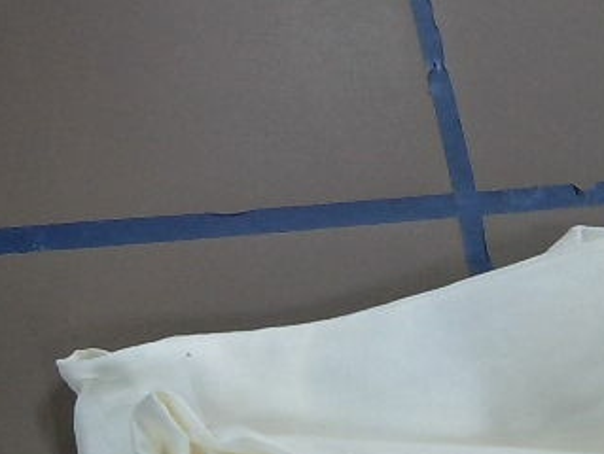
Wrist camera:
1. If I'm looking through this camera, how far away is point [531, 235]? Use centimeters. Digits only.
35.7
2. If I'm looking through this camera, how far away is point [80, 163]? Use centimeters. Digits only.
32.4
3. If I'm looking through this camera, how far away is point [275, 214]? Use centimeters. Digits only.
33.6
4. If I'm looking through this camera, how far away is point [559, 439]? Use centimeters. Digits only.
32.9
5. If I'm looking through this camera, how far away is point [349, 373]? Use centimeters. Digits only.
31.8
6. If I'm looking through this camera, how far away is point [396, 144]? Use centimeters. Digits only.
35.7
